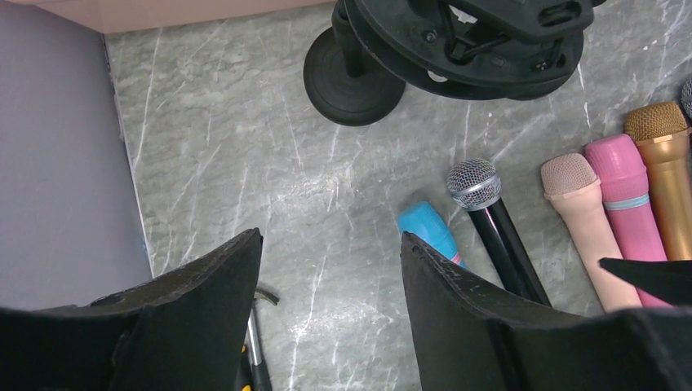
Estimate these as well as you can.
Test item: indicate whether the dark microphone at x=474, y=186 is located left or right of the gripper. Answer in a sentence.
Answer: Aligning the TCP with the dark microphone at x=474, y=186 requires a shift to the right.
Quick check: fingertips to the dark microphone at x=474, y=186, along the approach axis, how far? Answer in a sentence.
Answer: Measured along the approach axis, the fingertips are short of the dark microphone at x=474, y=186 by 0.138 metres.
